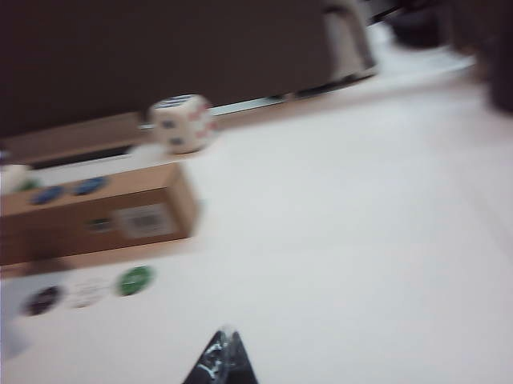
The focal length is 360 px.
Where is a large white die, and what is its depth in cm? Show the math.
Location: (182, 121)
Edges: (152, 130), (213, 118)
Span in pixels = √((213 - 152)² + (130 - 118)²) = 62 px
Actual span ≈ 10.9 cm
Distance from the camera = focal length · actual span / span in pixels = 360 · 10.9 / 62 = 63.3 cm
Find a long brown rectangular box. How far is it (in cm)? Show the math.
Location: (96, 210)
Edges: (90, 179), (101, 250)
Span in pixels = √((101 - 90)² + (250 - 179)²) = 72 px
Actual span ≈ 8.5 cm
Distance from the camera = focal length · actual span / span in pixels = 360 · 8.5 / 72 = 42.5 cm
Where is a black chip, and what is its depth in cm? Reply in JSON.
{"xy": [42, 301], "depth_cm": 37.9}
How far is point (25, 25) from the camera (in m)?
0.721
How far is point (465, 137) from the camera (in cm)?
46.0
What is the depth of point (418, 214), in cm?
35.3
